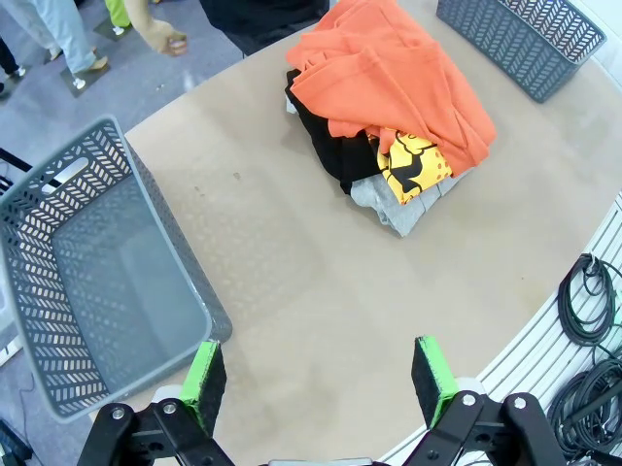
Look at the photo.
The camera sees the spot at (34, 170) at a depth of 35 centimeters.
As the crow flies, the spot at (148, 55) to the spot at (51, 240) is 174 centimeters.
A straight line from the spot at (95, 343) to the spot at (555, 241) would be 68 centimeters long.
The camera is separated from the spot at (555, 241) by 43 centimeters.
Looking through the camera, the spot at (95, 343) is about 40 centimeters away.
The distance from the camera to the spot at (225, 84) comes out to 52 centimeters.
The camera sees the spot at (51, 240) at a depth of 45 centimeters.
